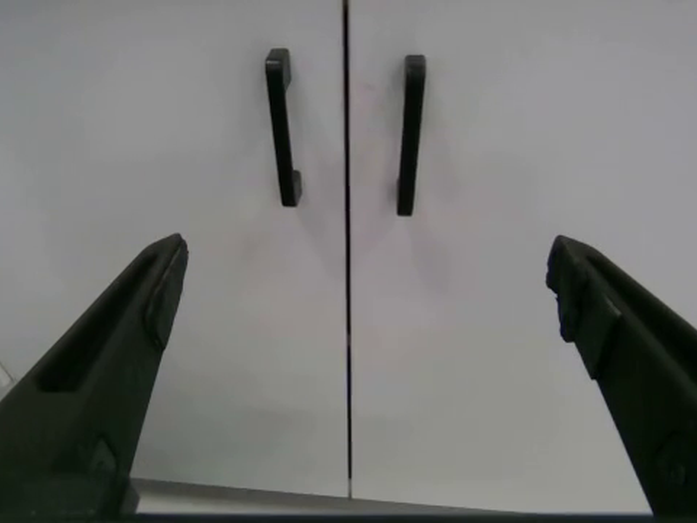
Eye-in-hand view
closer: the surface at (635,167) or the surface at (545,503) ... surface at (635,167)
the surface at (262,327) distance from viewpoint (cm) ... 43.8
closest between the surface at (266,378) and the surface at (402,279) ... surface at (402,279)
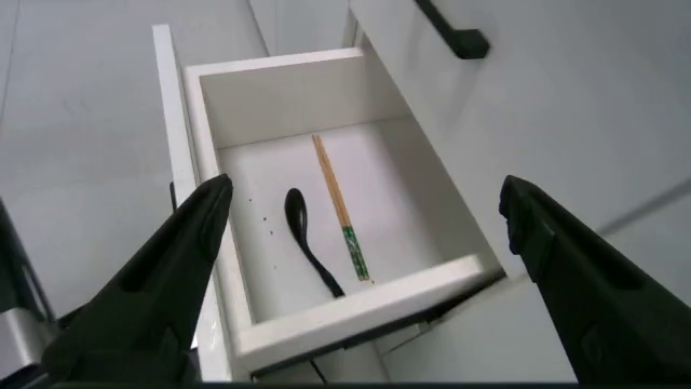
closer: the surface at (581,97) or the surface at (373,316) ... surface at (581,97)
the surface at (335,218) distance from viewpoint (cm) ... 46.2
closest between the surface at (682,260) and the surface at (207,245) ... surface at (207,245)
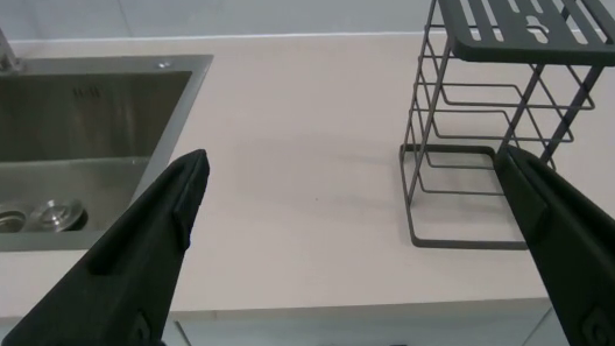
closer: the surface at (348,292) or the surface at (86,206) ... surface at (348,292)
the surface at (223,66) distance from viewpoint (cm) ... 65.4
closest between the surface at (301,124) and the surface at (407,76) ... surface at (301,124)
